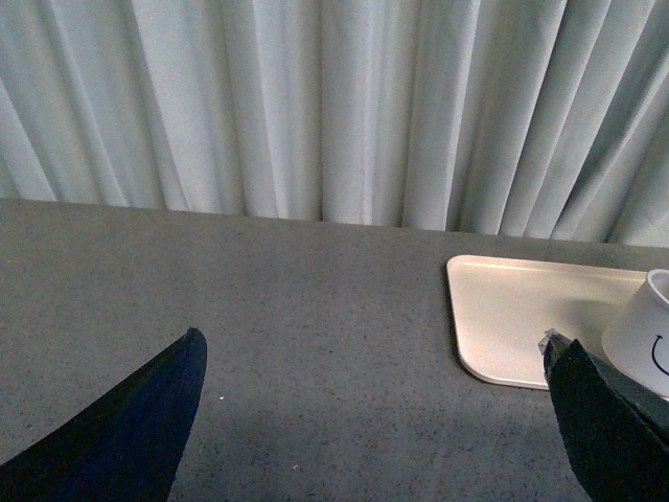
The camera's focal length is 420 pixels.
camera depth of the point at (614, 249): 0.631 m.
camera depth of the point at (667, 162): 0.563 m.
camera depth of the point at (608, 74): 0.495 m.
